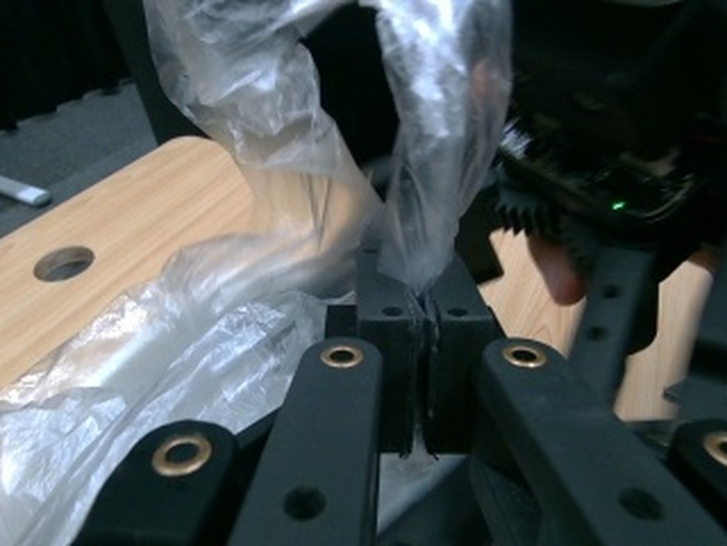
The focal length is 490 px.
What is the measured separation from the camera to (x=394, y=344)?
0.278 feet

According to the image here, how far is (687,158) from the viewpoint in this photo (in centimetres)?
11.4

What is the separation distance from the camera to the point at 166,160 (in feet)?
1.901

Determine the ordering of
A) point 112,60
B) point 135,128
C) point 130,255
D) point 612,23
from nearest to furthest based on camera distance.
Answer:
point 612,23 → point 130,255 → point 135,128 → point 112,60

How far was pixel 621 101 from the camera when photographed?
10.4 cm

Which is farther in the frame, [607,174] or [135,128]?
[135,128]

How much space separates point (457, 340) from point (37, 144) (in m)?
2.464

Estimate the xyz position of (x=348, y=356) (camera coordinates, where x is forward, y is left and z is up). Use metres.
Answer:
(0.078, 0.002, -0.013)

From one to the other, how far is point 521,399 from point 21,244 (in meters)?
0.520

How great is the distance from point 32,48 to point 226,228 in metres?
2.328

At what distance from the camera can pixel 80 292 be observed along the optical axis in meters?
0.408

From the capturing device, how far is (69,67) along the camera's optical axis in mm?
2330

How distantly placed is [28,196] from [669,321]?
1.914 meters

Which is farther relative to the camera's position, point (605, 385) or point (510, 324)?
point (510, 324)

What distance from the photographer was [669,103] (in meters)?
0.105

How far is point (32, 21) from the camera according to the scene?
2117 mm

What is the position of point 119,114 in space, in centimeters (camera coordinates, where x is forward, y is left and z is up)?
(227.5, 113.2, 73.2)

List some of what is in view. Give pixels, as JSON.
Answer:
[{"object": "clear plastic bag", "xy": [257, 137]}]
